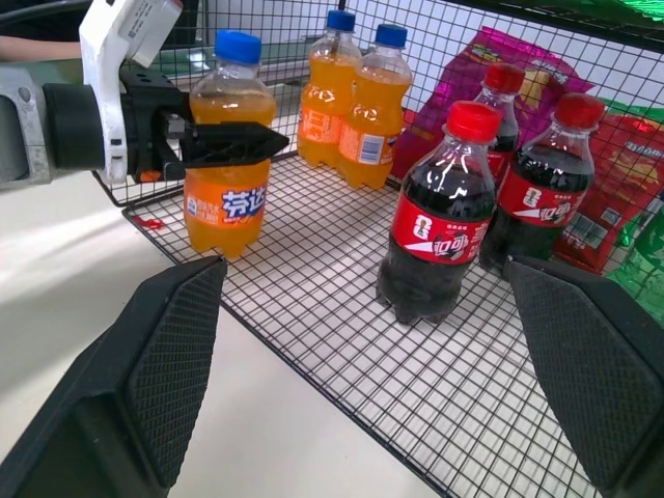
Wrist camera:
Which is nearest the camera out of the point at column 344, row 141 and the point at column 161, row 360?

point at column 161, row 360

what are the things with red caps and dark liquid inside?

they're bottles of cola.

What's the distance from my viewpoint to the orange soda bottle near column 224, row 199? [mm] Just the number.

291

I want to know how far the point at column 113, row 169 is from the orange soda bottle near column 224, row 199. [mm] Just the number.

83

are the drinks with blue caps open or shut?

shut, caps on

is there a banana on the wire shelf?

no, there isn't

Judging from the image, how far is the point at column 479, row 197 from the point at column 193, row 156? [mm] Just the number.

171

